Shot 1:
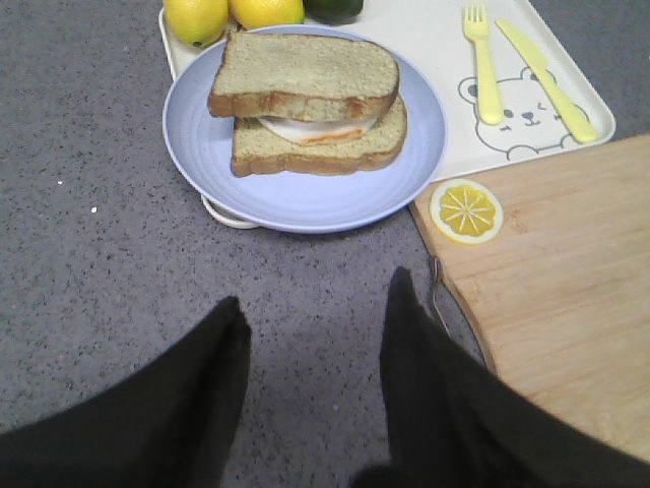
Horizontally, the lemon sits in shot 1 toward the right.
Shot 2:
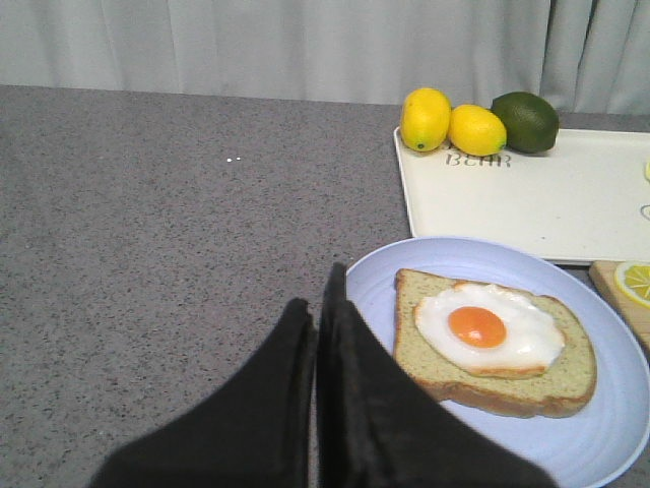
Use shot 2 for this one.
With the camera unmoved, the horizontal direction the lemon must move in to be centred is left.
